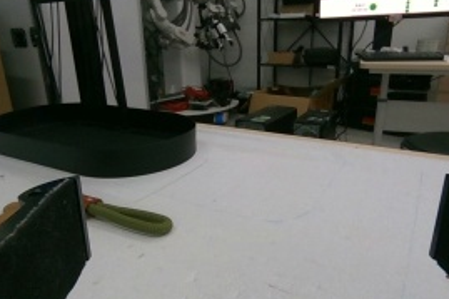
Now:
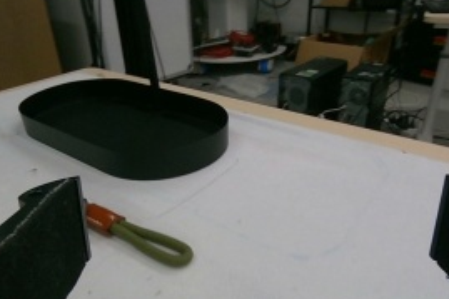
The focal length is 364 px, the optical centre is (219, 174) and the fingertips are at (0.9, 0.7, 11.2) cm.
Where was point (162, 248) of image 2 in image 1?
[142, 221]
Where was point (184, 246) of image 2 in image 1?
[163, 217]
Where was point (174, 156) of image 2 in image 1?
[147, 154]
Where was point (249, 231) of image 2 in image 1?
[224, 206]
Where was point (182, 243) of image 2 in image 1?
[162, 215]
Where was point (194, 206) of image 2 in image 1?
[169, 193]
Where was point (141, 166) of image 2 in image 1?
[115, 165]
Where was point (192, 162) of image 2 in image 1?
[164, 161]
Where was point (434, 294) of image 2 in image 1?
[398, 237]
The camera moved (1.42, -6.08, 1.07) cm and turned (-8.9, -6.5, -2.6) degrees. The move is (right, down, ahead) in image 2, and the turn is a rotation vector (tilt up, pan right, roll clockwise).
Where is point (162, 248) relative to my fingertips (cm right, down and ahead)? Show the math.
In image 1: (142, 221)
Lens distortion: small
Corrected for the turn = (142, 221) rotated by (8.9, 6.5, 2.6) degrees = (184, 161)
Parallax in y = 161 - 248 = -87 px
Pixels from centre = 161 - 174 = -13 px
Depth = (focal length * move down - pixels from centre * move ahead) / parallax = (364 * (-6.08) - (-13) * 1.07) / (-87) = (-2213.12 - (-13.91)) / (-87) = -2199.21 / (-87) = 25.3 cm
Right of the camera = (x - centre x) * depth / focal length = (162 - 219) * 25.3 / 364 = -4.0 cm
Down from the camera = (y - centre y) * depth / focal length = (248 - 174) * 25.3 / 364 = 5.1 cm
Offset = (right, down, depth) - fingertips = (-4.0, 5.1, 25.3) - (0.9, 0.7, 11.2) = (-4.9, 4.4, 14.1) cm
Between the fingers? no
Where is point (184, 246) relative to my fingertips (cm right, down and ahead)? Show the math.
In image 1: (163, 217)
Lens distortion: small
Corrected for the turn = (163, 217) rotated by (8.9, 6.5, 2.6) degrees = (204, 158)
Parallax in y = 158 - 246 = -88 px
Pixels from centre = 158 - 174 = -16 px
Depth = (focal length * move down - pixels from centre * move ahead) / parallax = (364 * (-6.08) - (-16) * 1.07) / (-88) = (-2213.12 - (-17.12)) / (-88) = -2196 / (-88) = 25.0 cm
Right of the camera = (x - centre x) * depth / focal length = (184 - 219) * 25.0 / 364 = -2.4 cm
Down from the camera = (y - centre y) * depth / focal length = (246 - 174) * 25.0 / 364 = 4.9 cm
Offset = (right, down, depth) - fingertips = (-2.4, 4.9, 25.0) - (0.9, 0.7, 11.2) = (-3.3, 4.2, 13.8) cm
Between the fingers? no
